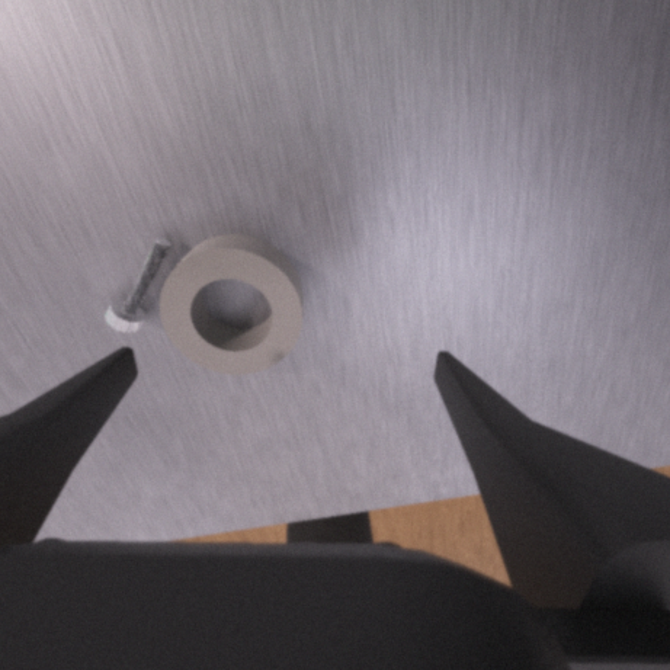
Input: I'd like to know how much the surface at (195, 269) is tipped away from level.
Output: ~0°
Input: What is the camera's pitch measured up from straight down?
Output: ~30°
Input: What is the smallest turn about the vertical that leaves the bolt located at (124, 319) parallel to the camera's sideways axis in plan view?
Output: ~55°
